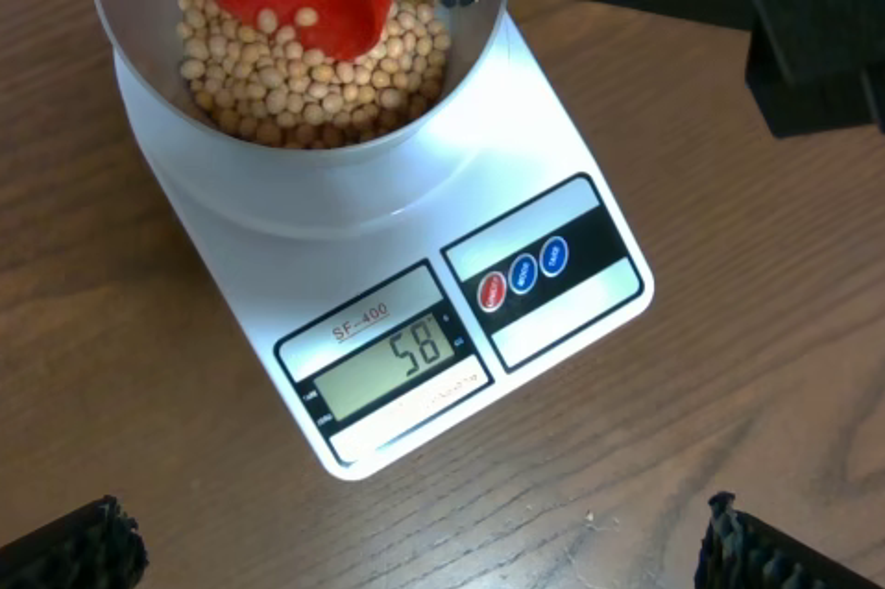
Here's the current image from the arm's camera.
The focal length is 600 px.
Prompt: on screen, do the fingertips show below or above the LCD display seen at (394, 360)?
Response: Below

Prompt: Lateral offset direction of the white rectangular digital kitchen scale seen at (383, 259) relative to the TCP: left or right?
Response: Left

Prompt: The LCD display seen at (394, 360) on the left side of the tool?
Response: Yes

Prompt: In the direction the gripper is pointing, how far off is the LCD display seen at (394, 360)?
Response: 13.1 cm

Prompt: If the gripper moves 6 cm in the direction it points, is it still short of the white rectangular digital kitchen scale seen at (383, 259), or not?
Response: Yes

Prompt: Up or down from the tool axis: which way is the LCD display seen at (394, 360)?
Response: Down

